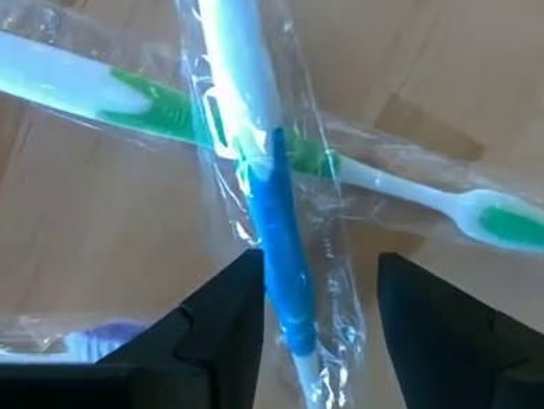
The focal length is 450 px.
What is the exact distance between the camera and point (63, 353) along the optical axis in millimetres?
122

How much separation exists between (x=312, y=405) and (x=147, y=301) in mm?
55

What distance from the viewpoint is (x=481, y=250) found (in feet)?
0.431

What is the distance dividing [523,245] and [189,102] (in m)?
0.096

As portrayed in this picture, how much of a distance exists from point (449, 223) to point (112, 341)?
0.322 ft

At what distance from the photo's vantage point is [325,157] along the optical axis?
0.120 meters

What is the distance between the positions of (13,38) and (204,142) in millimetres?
52

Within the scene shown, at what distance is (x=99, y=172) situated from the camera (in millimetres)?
119

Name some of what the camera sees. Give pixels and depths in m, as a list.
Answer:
- blue-handled toothbrush [273, 206]: 0.106 m

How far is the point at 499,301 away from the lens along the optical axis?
5.29 inches

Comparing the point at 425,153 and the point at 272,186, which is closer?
the point at 272,186

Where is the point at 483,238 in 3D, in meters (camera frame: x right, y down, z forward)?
(0.057, 0.009, 0.122)

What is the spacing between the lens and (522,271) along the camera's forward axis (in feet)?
0.438

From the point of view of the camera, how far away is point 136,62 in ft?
0.380

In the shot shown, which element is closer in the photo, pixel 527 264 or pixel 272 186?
pixel 272 186

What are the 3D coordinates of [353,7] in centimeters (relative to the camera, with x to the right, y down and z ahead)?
(2.1, -5.2, 11.8)

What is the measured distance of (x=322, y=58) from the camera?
120 millimetres
